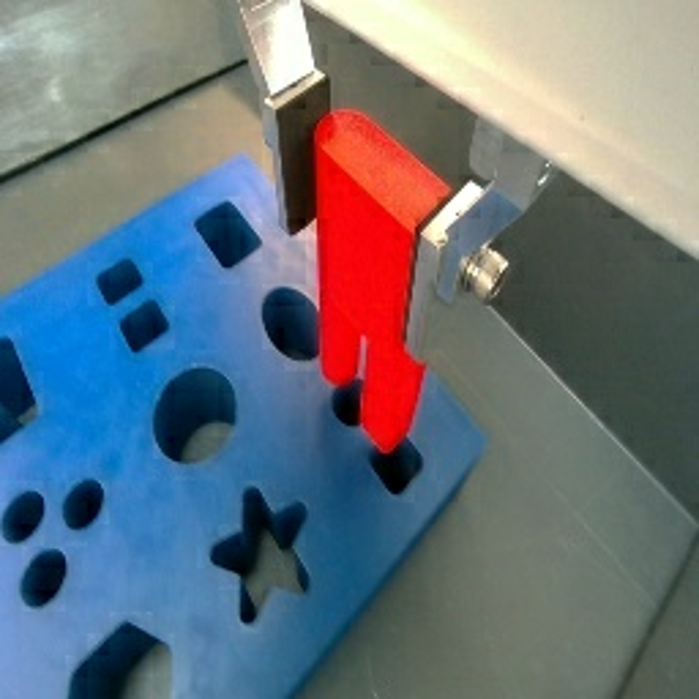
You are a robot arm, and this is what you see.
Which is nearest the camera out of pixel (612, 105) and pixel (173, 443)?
pixel (612, 105)
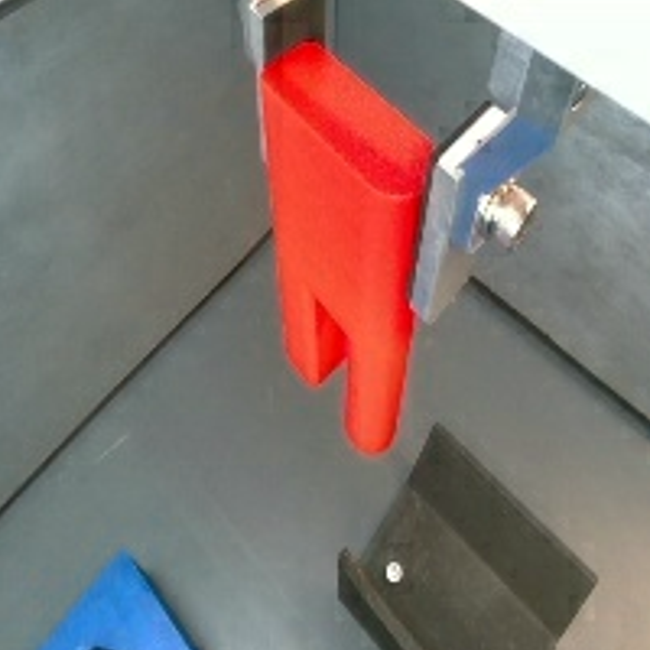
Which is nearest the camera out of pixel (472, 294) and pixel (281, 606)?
pixel (281, 606)
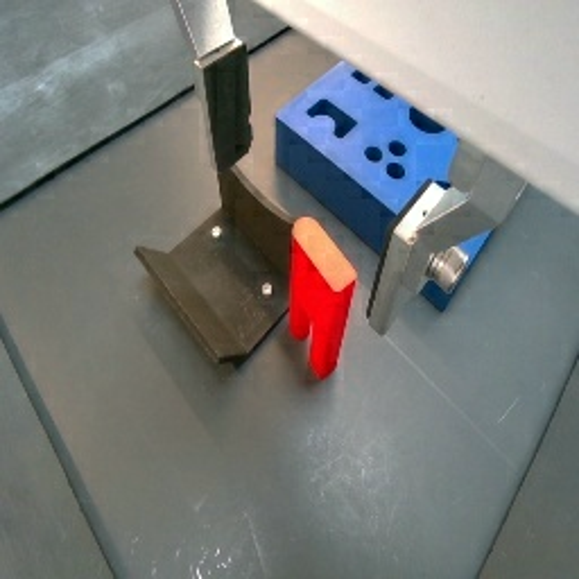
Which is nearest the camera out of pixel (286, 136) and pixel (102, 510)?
pixel (102, 510)
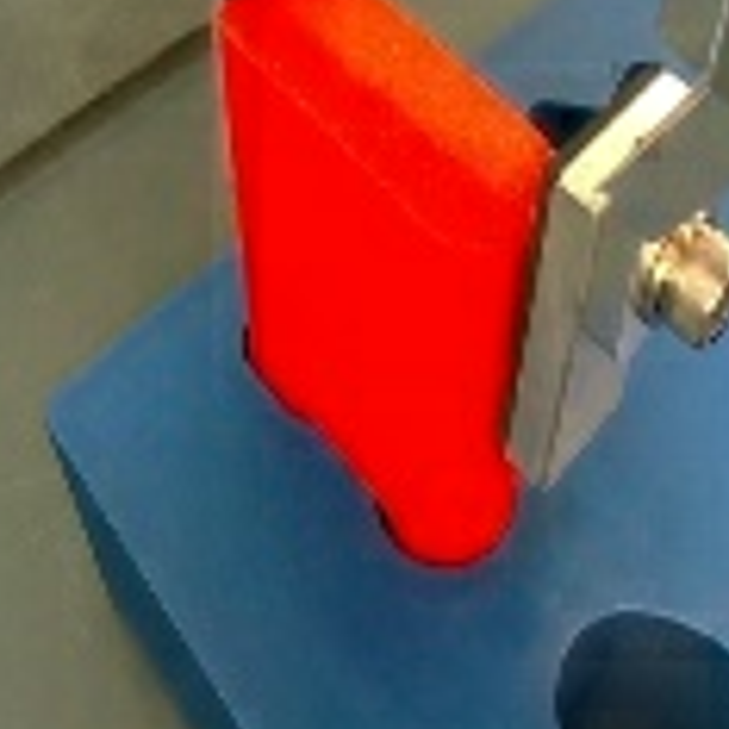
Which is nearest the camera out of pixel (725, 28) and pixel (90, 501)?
pixel (725, 28)
